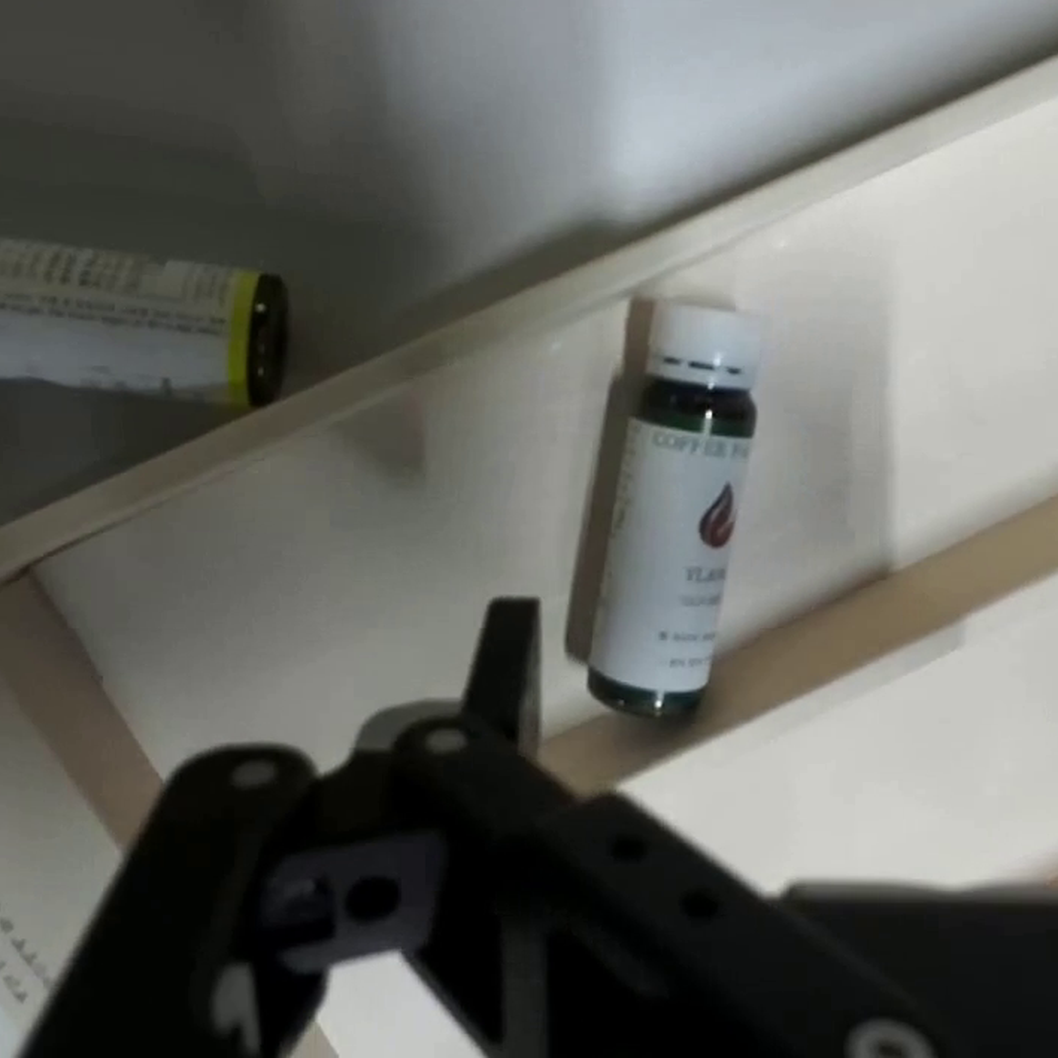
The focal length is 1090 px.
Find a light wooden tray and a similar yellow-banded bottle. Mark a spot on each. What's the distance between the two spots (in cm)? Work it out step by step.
Light wooden tray: pixel (1048, 258), depth ~ 21.8 cm
Similar yellow-banded bottle: pixel (70, 315), depth ~ 17.8 cm
Difference across the image ~ 17.5 cm
Depth difference = 21.8 - 17.8 = 4.0 cm
Distance = sqrt(difference across the image**2 + depth difference**2) = sqrt(17.5**2 + 4.0**2) = 18.0 cm
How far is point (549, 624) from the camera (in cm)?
22.2
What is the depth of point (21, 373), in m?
0.182
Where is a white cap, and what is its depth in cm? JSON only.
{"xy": [705, 345], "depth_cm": 20.4}
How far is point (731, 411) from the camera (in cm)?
20.1
